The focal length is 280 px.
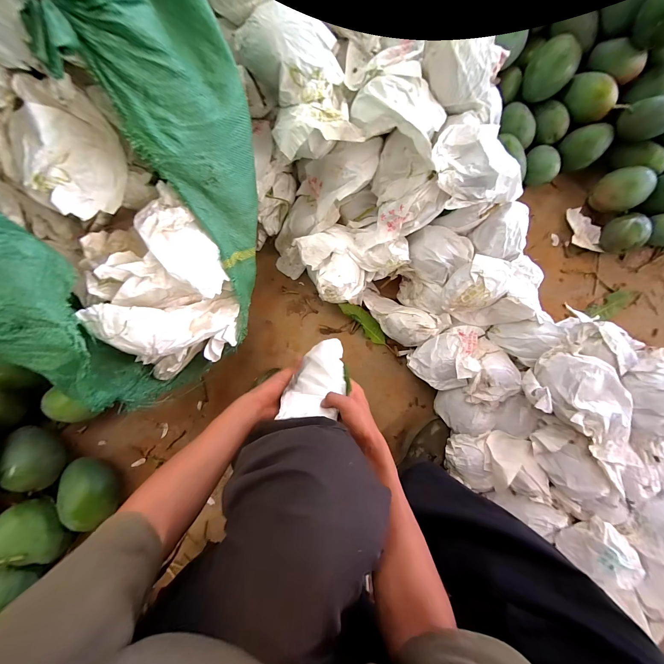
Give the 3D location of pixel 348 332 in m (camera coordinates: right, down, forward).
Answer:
(0.042, 0.002, 0.724)

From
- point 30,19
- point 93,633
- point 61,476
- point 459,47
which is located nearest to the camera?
point 93,633

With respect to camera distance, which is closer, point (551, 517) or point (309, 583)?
point (309, 583)

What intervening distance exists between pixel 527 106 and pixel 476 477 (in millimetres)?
938

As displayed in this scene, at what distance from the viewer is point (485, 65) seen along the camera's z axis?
541 millimetres

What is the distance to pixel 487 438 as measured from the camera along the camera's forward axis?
636 mm

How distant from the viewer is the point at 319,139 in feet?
1.747

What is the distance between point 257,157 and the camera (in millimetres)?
612

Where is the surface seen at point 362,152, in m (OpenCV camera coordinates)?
(0.061, -0.364, 0.575)

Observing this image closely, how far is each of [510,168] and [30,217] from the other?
0.849 m

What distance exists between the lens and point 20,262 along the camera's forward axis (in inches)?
13.92

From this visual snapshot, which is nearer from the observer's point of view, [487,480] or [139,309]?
[139,309]

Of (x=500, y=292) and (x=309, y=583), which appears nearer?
(x=309, y=583)

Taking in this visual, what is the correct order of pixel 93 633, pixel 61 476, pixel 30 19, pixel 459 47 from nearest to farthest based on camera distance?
1. pixel 93 633
2. pixel 30 19
3. pixel 459 47
4. pixel 61 476

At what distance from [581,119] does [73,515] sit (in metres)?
1.547

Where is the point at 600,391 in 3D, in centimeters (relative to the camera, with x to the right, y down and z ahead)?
(52.0, 11.5, 54.9)

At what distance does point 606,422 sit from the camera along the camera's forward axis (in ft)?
1.745

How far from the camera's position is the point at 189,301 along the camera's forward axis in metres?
0.563

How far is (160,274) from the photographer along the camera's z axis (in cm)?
46.6

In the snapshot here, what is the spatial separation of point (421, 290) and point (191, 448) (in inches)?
22.08

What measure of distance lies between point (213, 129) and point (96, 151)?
0.177m

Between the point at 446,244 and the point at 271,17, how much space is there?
50.6 centimetres

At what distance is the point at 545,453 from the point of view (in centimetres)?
58.4
